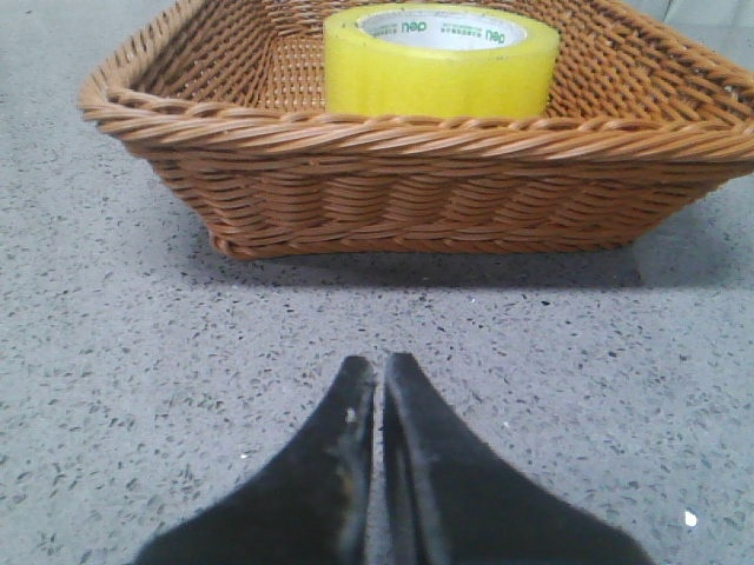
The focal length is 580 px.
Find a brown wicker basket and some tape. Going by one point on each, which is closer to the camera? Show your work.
Brown wicker basket: pixel (412, 190), depth ~ 19.5 cm
Tape: pixel (438, 61), depth ~ 23.7 cm
Compare the depths: 19.5 < 23.7
Closer: brown wicker basket
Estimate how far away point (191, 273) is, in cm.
22.1
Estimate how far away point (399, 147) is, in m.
0.172
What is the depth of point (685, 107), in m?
0.245
